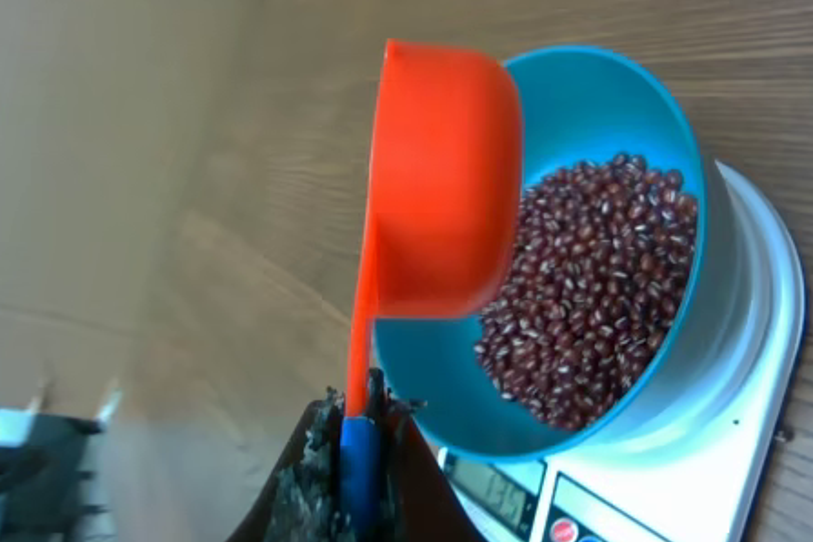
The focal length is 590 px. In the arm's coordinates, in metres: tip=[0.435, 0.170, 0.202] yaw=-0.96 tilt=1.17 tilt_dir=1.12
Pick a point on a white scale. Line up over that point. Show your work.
White scale: at (657, 490)
Where the gripper would land: (811, 498)
Offset right in the image ≈ -0.047 m
Offset up in the image ≈ 0.004 m
Image right, in the arm's axes = (cos(yaw), sin(yaw)) = (cos(-0.96), sin(-0.96)) = (0.574, -0.819)
Image up, in the arm's axes = (-sin(yaw), cos(yaw)) = (0.819, 0.574)
Move = offset right * image right + offset up * image up = -0.047 * (0.574, -0.819) + 0.004 * (0.819, 0.574) = (-0.024, 0.041) m
Target = tip + move = (0.435, 0.170) + (-0.024, 0.041) = (0.411, 0.211) m
Distance to move = sqrt((-0.024)^2 + 0.041^2) = 0.048 m
Already lined up (within 0.02 m)? 0.048 >= 0.02, so no
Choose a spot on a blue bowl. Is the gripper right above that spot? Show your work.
Blue bowl: at (601, 111)
Where the gripper would land: (811, 498)
Offset right in the image ≈ -0.015 m
Offset up in the image ≈ 0.152 m
Image right, in the arm's axes = (cos(yaw), sin(yaw)) = (cos(-0.96), sin(-0.96)) = (0.574, -0.819)
Image up, in the arm's axes = (-sin(yaw), cos(yaw)) = (0.819, 0.574)
Move = offset right * image right + offset up * image up = -0.015 * (0.574, -0.819) + 0.152 * (0.819, 0.574) = (0.116, 0.100) m
Target = tip + move = (0.435, 0.170) + (0.116, 0.100) = (0.551, 0.270) m
Distance to move = sqrt(0.116^2 + 0.100^2) = 0.153 m
Lined up (within 0.02 m)? 0.153 >= 0.02, so no
